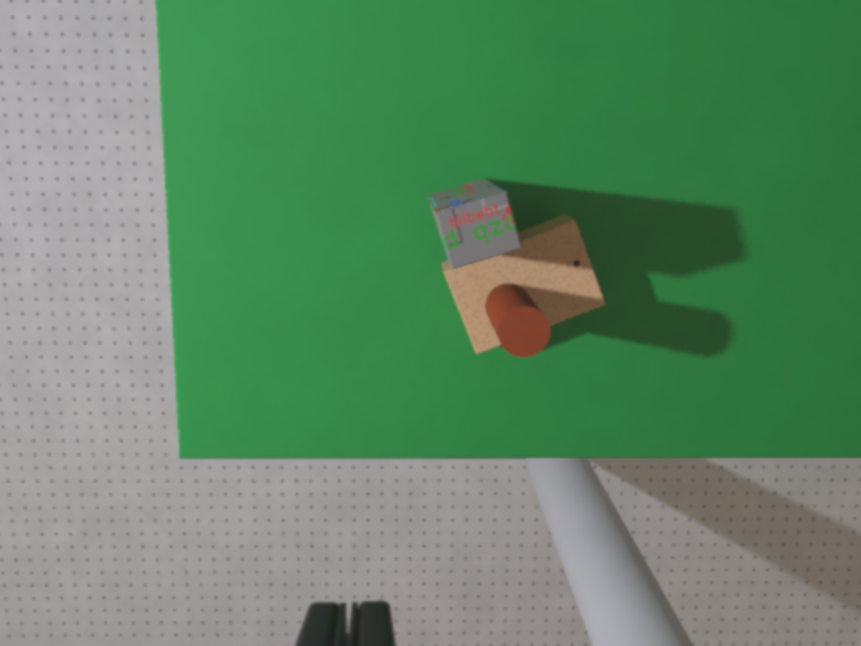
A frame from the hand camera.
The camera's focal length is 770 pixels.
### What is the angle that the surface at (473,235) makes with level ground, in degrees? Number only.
0

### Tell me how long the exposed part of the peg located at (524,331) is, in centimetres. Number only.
6

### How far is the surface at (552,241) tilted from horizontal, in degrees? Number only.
0

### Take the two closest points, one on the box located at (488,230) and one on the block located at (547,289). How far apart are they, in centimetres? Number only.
1

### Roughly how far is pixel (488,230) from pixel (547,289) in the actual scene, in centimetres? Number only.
9

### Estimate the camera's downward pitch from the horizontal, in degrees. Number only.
76

